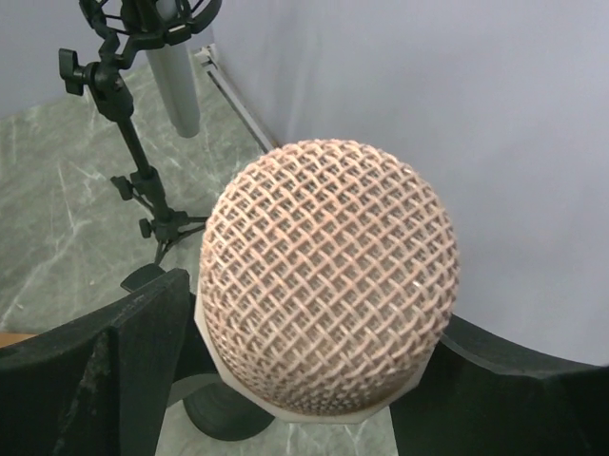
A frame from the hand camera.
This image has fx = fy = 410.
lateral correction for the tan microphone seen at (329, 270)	right
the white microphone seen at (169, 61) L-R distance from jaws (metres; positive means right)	-0.090
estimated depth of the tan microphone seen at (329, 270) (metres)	0.079
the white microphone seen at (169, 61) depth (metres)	0.314
